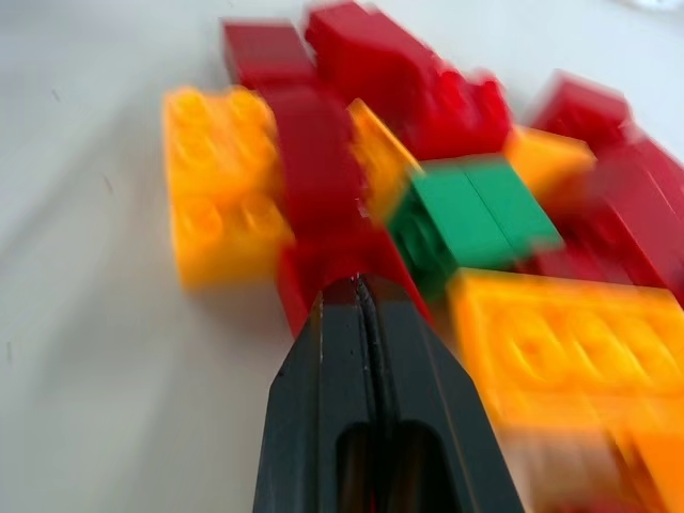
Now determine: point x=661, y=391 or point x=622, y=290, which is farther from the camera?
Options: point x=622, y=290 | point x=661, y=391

point x=622, y=290

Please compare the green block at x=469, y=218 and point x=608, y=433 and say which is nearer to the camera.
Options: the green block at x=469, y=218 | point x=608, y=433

point x=608, y=433

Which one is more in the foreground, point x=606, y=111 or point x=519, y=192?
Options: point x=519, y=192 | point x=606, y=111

point x=519, y=192

